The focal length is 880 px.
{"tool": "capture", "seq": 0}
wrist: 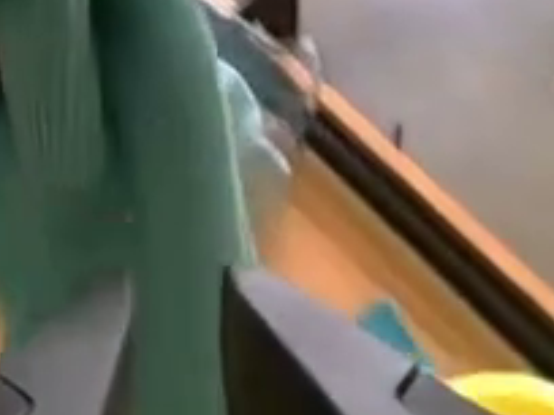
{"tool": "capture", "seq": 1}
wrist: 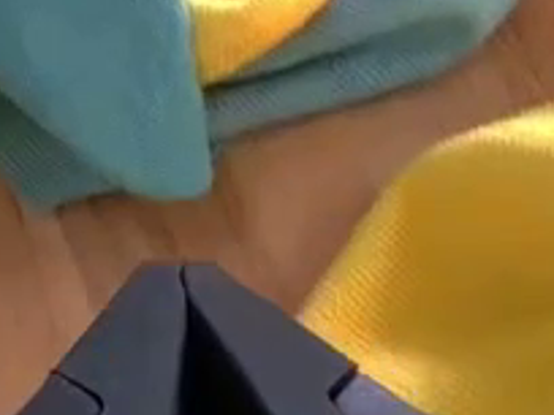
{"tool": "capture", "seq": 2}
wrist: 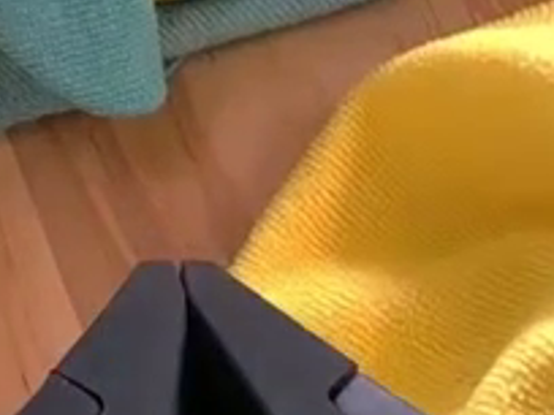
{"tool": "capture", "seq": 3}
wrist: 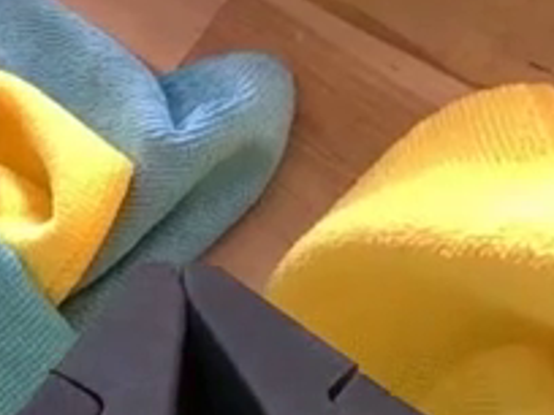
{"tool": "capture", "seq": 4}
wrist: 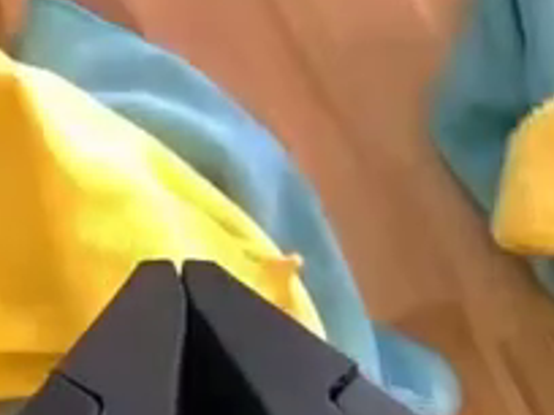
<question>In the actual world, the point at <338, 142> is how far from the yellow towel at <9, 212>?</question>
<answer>about 16.1 centimetres</answer>
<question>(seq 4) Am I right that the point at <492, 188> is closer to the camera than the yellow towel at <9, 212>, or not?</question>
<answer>no</answer>
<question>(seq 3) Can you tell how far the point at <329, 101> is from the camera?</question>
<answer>about 27.1 centimetres</answer>
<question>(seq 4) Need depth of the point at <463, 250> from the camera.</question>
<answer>about 40.4 centimetres</answer>
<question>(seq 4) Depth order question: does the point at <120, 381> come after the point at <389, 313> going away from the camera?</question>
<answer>no</answer>
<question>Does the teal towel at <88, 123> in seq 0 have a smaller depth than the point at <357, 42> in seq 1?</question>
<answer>yes</answer>
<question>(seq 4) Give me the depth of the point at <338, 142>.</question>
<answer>about 42.7 centimetres</answer>
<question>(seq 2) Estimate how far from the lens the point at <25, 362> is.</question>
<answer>about 23.6 centimetres</answer>
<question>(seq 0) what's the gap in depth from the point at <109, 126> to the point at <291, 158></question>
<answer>about 43.2 centimetres</answer>
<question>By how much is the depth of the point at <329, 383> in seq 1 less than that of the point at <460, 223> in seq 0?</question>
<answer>46.7 centimetres</answer>
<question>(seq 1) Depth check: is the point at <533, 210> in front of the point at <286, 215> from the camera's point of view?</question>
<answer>yes</answer>
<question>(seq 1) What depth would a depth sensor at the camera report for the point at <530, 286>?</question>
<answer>about 22.2 centimetres</answer>
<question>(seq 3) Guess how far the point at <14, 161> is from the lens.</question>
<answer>about 25.1 centimetres</answer>
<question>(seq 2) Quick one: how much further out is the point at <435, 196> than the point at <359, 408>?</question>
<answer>about 14.5 centimetres</answer>
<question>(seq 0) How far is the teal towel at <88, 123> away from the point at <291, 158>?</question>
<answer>about 43.6 centimetres</answer>
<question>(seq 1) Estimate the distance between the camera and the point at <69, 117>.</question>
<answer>about 21.1 centimetres</answer>
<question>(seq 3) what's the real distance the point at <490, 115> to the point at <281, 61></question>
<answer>about 7.7 centimetres</answer>
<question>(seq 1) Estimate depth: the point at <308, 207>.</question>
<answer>about 25.2 centimetres</answer>
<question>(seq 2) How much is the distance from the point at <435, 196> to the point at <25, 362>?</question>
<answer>about 11.5 centimetres</answer>
